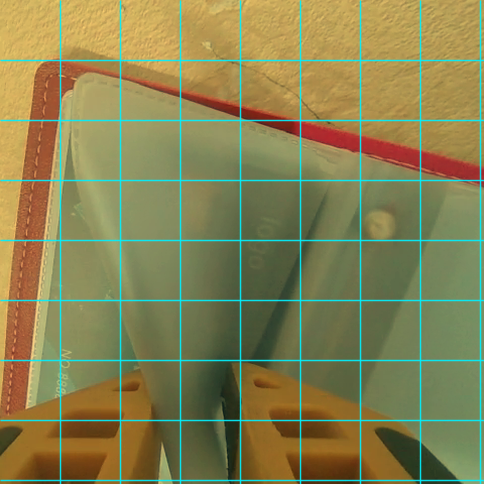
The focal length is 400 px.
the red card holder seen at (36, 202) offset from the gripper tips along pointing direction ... 2.6 cm
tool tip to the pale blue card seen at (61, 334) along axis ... 1.6 cm
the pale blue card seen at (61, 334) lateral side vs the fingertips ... Left
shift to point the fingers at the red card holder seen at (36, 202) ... 4.2 cm to the left, 3.5 cm up
